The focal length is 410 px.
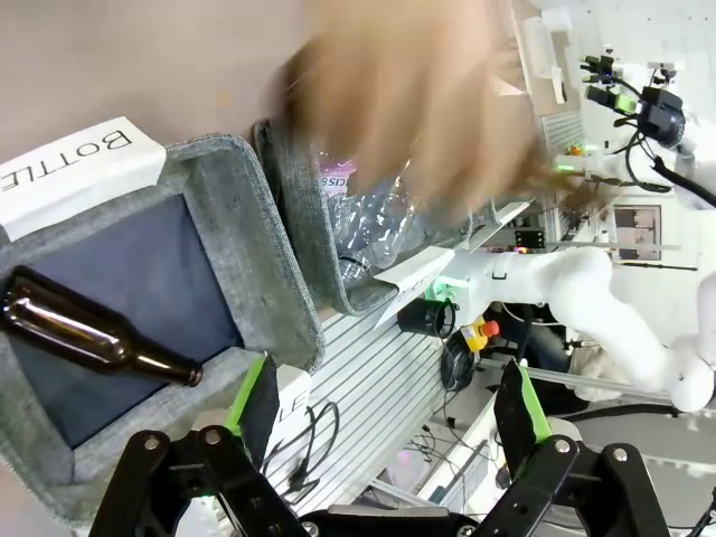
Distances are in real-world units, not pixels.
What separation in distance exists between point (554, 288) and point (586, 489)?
727 mm

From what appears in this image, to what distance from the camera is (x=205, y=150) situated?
292 mm

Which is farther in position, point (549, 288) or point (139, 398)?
point (549, 288)

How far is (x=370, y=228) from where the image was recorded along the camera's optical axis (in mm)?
537

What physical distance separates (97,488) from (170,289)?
7.85 inches

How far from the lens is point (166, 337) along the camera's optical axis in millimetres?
368

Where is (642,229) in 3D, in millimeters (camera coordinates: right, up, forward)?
(1590, 257, 1788)

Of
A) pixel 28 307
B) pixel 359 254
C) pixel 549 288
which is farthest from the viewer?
pixel 549 288

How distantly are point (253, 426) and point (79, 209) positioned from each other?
0.755 ft

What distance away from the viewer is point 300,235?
1.389 ft

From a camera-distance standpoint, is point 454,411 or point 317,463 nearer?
point 317,463

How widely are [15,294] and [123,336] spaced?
100 mm

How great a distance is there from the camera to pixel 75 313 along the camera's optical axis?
10.75 inches

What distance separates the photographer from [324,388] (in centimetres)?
64.9

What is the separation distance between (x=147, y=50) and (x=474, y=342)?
0.861m

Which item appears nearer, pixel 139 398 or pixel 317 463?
pixel 139 398

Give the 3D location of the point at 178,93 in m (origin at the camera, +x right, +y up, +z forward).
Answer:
(-0.168, 0.182, 0.349)

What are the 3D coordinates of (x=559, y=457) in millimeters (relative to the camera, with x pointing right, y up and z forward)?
(54, -46, 87)

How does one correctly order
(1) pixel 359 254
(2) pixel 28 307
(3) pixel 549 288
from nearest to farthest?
(2) pixel 28 307, (1) pixel 359 254, (3) pixel 549 288

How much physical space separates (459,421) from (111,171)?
984mm

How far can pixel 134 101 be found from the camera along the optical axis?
32.1 centimetres

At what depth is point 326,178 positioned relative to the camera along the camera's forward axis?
47.1cm

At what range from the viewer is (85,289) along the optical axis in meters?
0.305
